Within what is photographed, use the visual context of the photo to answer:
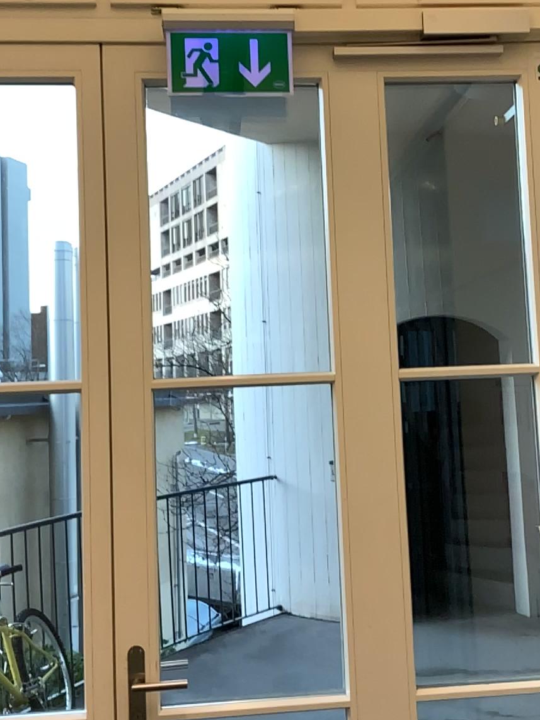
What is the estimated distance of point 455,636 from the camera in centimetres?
449

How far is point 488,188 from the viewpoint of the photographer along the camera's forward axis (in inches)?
164

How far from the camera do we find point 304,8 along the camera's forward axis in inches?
97.8

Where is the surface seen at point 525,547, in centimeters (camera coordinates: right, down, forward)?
(108, 79, 426)

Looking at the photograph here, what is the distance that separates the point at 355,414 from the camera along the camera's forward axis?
250cm

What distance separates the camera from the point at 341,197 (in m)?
2.53

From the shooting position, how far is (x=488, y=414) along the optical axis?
14.1 ft

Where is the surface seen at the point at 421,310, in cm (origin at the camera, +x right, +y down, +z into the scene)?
(67, -21, 439)

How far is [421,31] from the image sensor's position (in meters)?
2.53

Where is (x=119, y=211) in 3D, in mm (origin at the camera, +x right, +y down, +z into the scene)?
(-372, -367, 2494)

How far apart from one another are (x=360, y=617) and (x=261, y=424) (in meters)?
2.46

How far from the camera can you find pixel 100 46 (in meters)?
2.51

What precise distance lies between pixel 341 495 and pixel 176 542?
2530mm

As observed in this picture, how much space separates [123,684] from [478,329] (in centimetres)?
240

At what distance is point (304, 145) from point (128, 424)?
0.87m

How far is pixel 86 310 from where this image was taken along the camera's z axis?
2.50m
